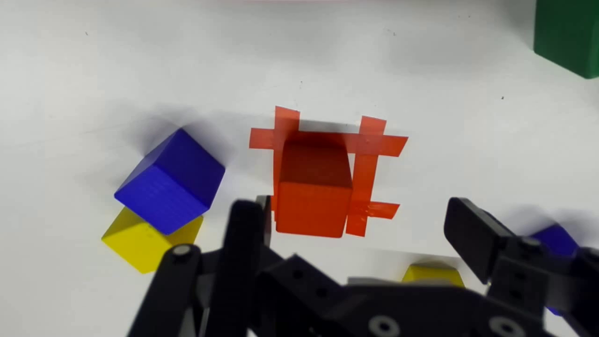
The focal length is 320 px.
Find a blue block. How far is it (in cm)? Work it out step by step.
Location: (167, 191)
Opposite edges: (144, 218), (205, 151)
Span in the image = √((205 − 144)² + (218 − 151)²) = 91 px
True span ≈ 6.7 cm
Depth = focal length × true span ÷ span in the image = 320 × 6.7 ÷ 91 = 23.6 cm
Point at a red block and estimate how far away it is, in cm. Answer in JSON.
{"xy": [315, 180], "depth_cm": 20.7}
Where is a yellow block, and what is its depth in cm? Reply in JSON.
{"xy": [138, 242], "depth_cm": 25.0}
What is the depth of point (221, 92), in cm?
22.8
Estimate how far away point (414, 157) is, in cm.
25.1
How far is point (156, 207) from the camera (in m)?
0.23
